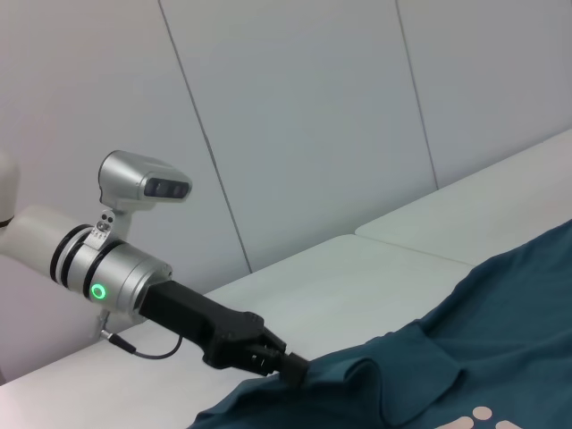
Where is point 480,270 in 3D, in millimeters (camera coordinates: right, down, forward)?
(210, 59, 604)

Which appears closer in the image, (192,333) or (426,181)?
(192,333)

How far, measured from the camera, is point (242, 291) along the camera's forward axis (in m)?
0.82

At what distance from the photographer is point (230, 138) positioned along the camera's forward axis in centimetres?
87.2

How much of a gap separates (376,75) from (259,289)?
1.389ft

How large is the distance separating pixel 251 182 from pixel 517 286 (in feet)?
1.52

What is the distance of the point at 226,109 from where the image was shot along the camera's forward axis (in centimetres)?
86.0

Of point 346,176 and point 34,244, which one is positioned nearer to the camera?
point 34,244

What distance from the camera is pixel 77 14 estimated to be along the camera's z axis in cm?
75.7

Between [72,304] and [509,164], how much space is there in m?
0.80

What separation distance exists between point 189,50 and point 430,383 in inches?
23.70

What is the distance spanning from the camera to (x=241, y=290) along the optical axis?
2.724 ft

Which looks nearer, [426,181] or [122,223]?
[122,223]

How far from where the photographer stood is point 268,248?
3.058 ft

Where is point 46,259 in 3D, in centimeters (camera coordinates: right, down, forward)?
(-20.5, 3.6, 45.7)

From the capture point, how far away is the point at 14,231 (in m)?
0.46

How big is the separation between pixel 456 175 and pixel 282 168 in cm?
35.2

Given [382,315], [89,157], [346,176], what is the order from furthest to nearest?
[346,176]
[89,157]
[382,315]

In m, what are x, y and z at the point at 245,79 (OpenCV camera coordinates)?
(-0.073, -0.219, 0.861)

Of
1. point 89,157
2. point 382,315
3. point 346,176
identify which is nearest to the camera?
point 382,315

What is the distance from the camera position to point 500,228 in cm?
74.2

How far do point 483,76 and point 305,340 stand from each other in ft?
2.17

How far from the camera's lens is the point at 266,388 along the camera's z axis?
0.48 metres
